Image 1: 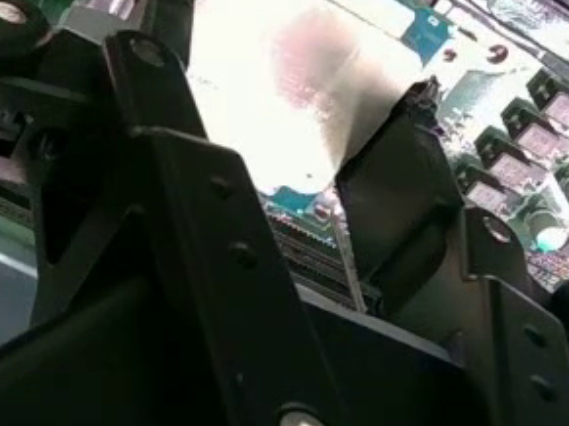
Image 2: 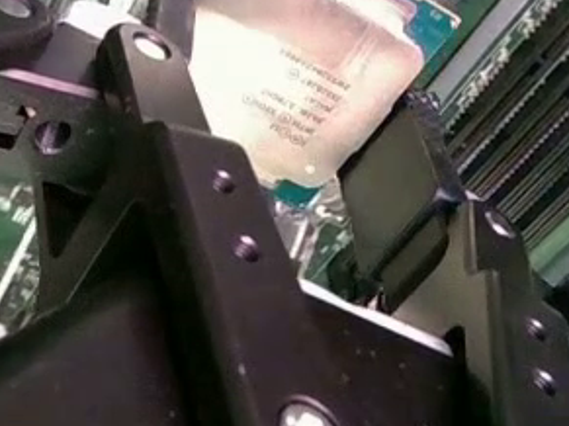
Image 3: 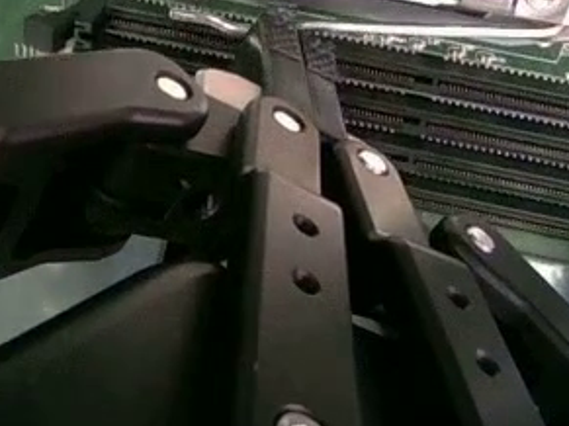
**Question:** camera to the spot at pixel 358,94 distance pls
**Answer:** 16.7 cm.

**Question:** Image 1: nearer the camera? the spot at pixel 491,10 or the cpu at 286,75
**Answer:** The cpu at 286,75.

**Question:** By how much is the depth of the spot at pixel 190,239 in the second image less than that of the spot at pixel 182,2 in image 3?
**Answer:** 8.5 cm.

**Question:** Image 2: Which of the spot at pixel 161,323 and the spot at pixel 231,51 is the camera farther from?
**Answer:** The spot at pixel 231,51.

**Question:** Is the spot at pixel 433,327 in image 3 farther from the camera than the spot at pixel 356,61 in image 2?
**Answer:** No.

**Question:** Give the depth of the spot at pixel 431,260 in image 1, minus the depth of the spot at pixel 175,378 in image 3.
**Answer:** 5.1 cm.

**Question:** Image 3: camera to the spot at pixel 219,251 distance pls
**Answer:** 9.9 cm.

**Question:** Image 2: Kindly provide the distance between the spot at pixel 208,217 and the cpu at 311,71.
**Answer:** 6.9 cm.

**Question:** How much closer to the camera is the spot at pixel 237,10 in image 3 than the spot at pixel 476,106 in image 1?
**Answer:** 3.9 cm.

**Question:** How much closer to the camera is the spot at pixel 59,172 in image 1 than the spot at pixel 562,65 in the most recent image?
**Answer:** 5.4 cm.

